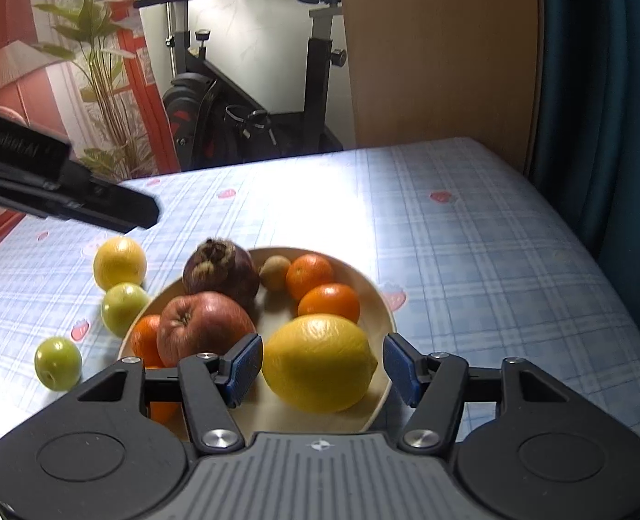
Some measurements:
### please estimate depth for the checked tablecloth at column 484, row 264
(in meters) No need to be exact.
It's about 0.29 meters away.

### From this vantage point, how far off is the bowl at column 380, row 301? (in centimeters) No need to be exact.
Approximately 24 centimeters.

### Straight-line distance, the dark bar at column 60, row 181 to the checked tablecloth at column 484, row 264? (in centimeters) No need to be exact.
My estimate is 31 centimeters.

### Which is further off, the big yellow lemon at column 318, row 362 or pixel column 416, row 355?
The big yellow lemon at column 318, row 362 is more distant.

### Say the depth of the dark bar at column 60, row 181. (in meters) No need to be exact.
I'd estimate 0.11 meters.

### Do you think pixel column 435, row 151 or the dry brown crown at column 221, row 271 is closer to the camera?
Should be the dry brown crown at column 221, row 271.

